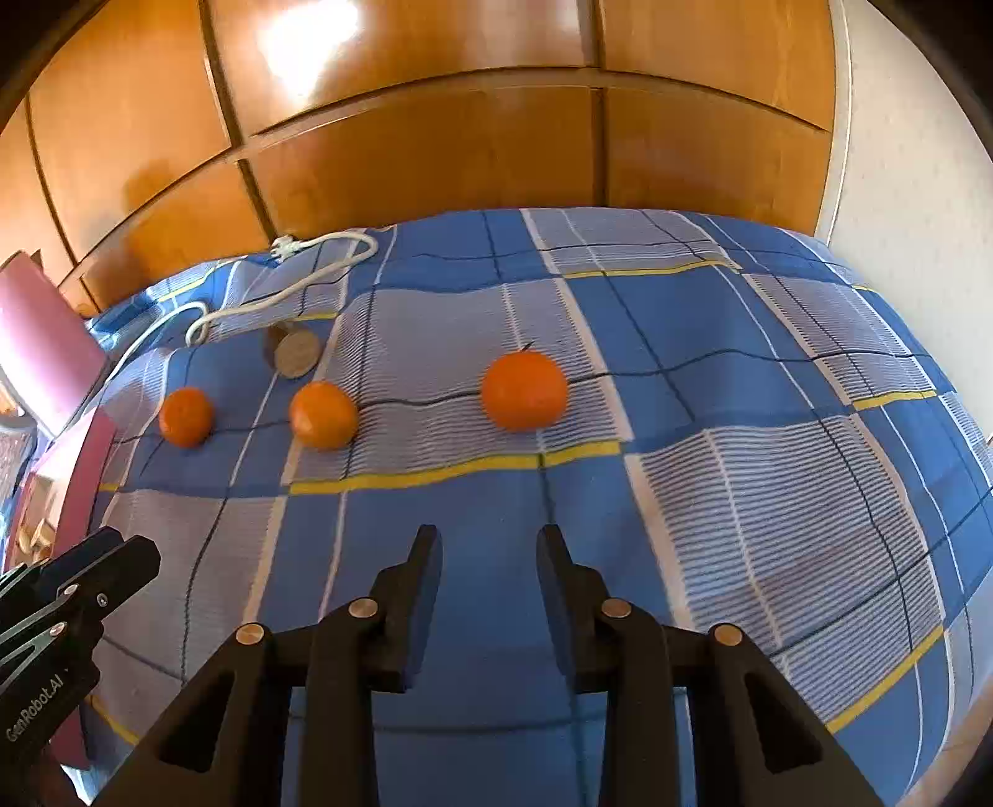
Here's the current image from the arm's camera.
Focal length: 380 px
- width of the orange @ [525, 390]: 39 mm
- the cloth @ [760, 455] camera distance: 153 mm
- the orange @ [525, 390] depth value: 161 mm
